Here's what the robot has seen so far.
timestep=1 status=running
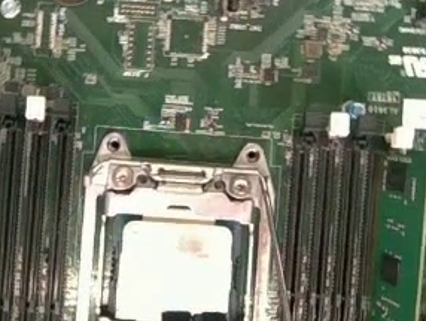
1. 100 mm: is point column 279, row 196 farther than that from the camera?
Yes.
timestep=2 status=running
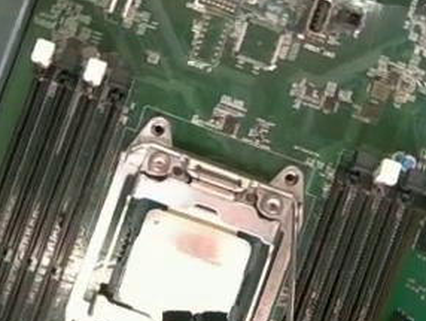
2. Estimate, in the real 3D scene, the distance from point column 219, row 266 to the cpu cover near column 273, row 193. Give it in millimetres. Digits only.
34
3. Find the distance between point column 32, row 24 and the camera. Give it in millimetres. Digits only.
226
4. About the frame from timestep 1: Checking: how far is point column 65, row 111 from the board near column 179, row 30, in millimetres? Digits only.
57
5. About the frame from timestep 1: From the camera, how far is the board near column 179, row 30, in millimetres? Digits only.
235
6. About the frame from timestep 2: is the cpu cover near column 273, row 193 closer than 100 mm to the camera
No.
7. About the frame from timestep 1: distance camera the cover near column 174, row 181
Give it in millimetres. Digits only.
233
